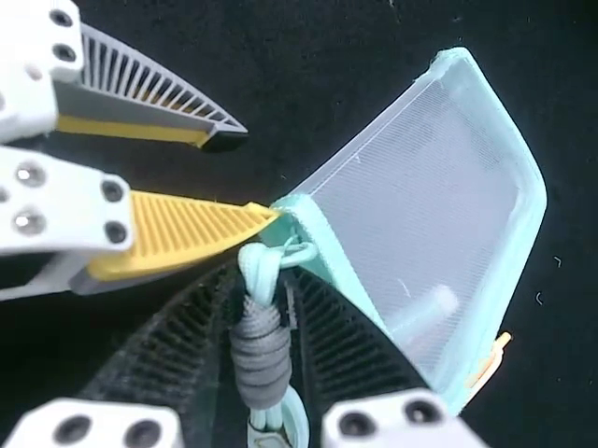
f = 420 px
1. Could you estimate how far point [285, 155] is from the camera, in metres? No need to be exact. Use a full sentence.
Along the camera's viewing axis, point [285, 155] is 0.26 metres out.
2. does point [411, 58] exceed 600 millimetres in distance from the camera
No
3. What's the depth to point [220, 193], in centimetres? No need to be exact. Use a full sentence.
Measured from the camera, point [220, 193] is 25 centimetres away.
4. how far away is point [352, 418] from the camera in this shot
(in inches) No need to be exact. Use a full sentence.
The range from the camera to point [352, 418] is 3 inches.
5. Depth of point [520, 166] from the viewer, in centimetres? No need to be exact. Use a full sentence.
From the lens, point [520, 166] is about 31 centimetres away.
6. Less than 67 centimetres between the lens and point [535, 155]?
Yes
